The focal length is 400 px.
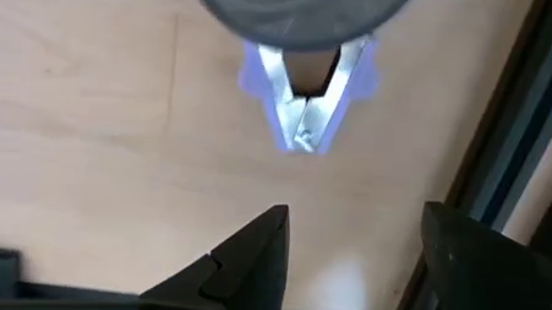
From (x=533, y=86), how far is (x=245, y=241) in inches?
4.98

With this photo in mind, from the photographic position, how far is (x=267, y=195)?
18.5cm

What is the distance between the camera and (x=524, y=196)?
172 mm

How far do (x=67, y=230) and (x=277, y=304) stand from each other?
0.14 metres

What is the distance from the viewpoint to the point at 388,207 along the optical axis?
0.616 ft

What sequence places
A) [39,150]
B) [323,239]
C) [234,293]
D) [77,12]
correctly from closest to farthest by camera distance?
[234,293]
[77,12]
[39,150]
[323,239]

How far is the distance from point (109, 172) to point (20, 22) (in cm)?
6.5

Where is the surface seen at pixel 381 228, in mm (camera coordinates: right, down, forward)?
(53, 37, 194)

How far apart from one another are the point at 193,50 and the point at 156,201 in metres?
0.07

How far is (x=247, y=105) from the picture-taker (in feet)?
0.54

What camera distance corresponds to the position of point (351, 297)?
21.6 centimetres

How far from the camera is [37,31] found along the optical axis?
0.500ft

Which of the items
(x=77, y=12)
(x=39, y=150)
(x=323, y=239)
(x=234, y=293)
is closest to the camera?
(x=234, y=293)

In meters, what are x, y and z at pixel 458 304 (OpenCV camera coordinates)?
(0.039, 0.032, 0.081)

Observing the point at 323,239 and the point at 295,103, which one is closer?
the point at 295,103

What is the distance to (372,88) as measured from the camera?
15.5 centimetres

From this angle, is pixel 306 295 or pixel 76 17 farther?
pixel 306 295

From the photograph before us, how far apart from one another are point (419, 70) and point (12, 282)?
0.691 ft

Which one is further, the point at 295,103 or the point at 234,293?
the point at 295,103

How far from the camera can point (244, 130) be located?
17.0 cm

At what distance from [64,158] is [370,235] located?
0.14 m

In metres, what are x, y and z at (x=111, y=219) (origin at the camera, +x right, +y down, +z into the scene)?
(-0.076, 0.030, 0.192)

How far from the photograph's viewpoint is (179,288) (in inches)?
2.48
